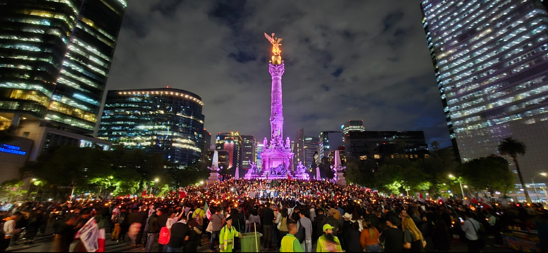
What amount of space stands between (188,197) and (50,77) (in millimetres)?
55617

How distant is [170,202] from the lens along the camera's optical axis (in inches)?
629

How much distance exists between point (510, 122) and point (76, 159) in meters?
94.3

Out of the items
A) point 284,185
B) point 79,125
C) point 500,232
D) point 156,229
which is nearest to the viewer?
point 156,229

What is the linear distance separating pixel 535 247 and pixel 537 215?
3.23 metres

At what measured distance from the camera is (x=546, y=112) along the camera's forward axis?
53.3 m

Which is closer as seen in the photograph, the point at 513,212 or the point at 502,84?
the point at 513,212

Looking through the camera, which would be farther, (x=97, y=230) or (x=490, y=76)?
(x=490, y=76)

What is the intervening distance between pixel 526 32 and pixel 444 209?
78838 mm

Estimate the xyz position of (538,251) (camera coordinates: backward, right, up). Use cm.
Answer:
(-895, 1017, -481)

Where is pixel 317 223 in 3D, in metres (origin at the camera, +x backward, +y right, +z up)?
(-9.45, 1.76, -3.93)

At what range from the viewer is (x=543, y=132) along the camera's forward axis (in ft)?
175

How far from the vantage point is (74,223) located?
6.60 metres

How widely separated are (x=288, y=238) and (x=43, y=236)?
1607 cm

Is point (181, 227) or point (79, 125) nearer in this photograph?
point (181, 227)

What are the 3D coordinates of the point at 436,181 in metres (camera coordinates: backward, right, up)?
(-43.15, 30.11, -10.21)

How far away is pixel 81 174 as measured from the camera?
109 ft

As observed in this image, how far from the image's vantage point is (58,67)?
56150 millimetres

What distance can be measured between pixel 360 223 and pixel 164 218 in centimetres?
770

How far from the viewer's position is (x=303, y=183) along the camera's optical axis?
36556mm

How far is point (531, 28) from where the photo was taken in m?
58.0

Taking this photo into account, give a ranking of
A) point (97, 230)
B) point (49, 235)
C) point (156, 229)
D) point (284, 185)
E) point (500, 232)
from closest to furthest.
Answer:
point (97, 230), point (156, 229), point (500, 232), point (49, 235), point (284, 185)

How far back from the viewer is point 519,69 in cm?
5984
